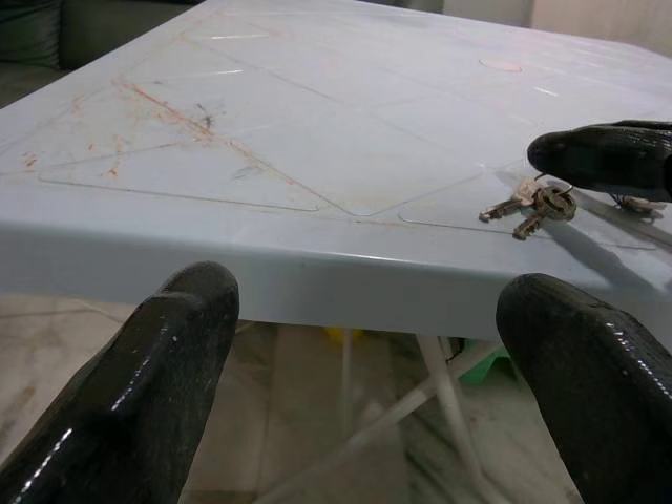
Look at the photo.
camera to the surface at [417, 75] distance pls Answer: 41.6 centimetres
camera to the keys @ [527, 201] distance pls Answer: 22.7 centimetres
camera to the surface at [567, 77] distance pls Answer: 49.9 centimetres
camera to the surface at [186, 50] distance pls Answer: 39.0 centimetres
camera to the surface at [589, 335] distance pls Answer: 7.0 centimetres
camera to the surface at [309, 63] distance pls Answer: 40.3 centimetres
